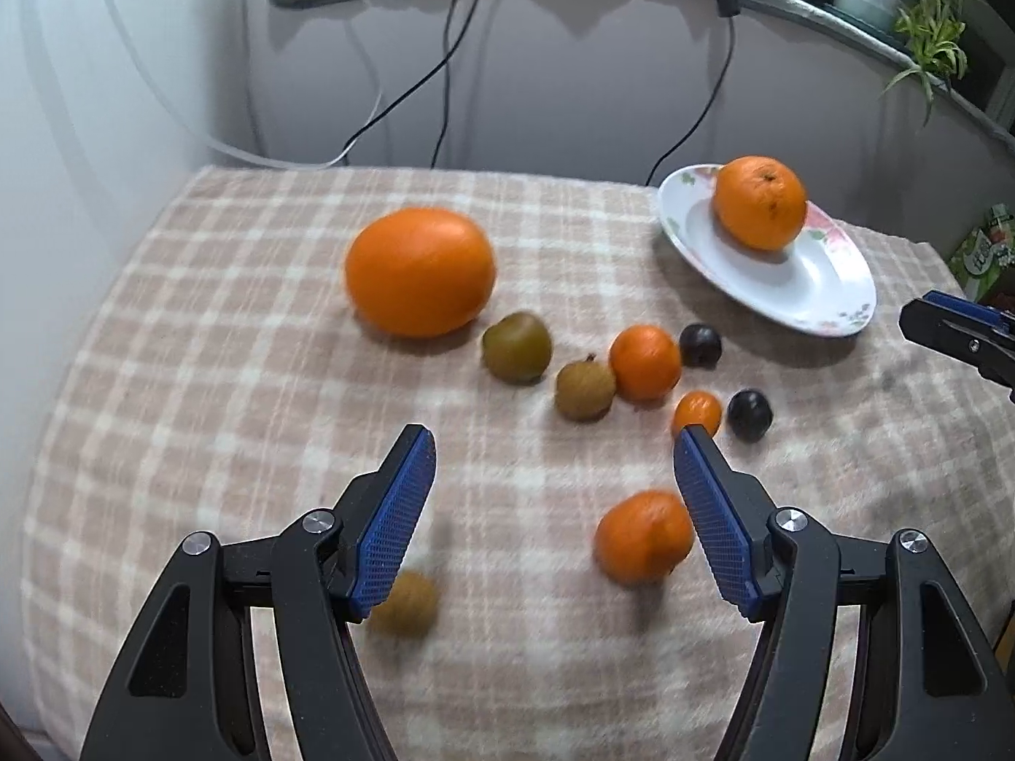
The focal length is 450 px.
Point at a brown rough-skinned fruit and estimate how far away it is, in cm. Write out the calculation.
Pixel: (584, 391)
Endpoints: (585, 358), (585, 422)
Size in pixels = 422 - 358 = 64 px
Real size ≈ 3.0 cm
Distance from the camera = focal length × real size / size in pixels = 450 × 3.0 / 64 = 21.1 cm
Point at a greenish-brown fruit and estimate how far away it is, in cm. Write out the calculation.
Pixel: (517, 347)
Endpoints: (501, 318), (534, 383)
Size in pixels = √((534 - 501)² + (383 - 318)²) = 73 px
Real size ≈ 3.5 cm
Distance from the camera = focal length × real size / size in pixels = 450 × 3.5 / 73 = 21.6 cm
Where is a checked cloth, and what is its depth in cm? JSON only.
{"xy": [200, 342], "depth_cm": 19.4}
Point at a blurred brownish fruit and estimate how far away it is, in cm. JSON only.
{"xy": [407, 604], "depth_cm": 12.5}
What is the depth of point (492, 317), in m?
0.242
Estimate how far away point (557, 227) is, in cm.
30.2
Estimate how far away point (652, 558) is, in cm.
13.9
